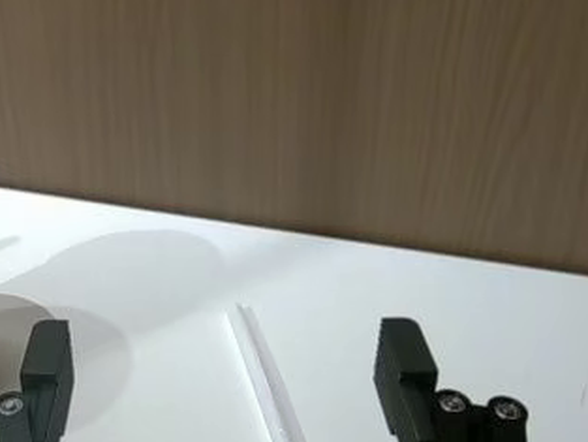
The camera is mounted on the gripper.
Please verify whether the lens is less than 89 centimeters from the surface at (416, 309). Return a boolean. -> True
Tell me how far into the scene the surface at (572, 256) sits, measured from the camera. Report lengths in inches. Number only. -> 17.1
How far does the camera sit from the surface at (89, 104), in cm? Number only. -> 44.2
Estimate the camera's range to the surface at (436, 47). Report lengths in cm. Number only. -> 38.9
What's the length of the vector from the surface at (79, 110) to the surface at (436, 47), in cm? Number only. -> 21.4
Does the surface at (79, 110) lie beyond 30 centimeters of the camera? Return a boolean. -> True
